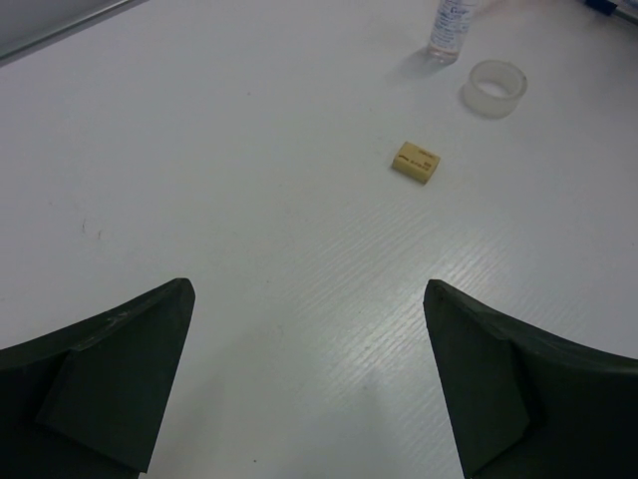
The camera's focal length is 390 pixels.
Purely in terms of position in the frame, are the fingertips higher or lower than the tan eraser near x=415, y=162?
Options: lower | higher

lower

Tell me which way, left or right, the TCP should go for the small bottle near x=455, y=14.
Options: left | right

right

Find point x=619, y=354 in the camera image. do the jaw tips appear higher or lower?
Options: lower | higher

higher

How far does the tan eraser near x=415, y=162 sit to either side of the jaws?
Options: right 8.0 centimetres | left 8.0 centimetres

right 8.0 centimetres

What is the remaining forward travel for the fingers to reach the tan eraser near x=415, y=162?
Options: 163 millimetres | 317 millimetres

163 millimetres

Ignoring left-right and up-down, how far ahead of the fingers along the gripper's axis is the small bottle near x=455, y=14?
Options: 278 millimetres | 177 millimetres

278 millimetres

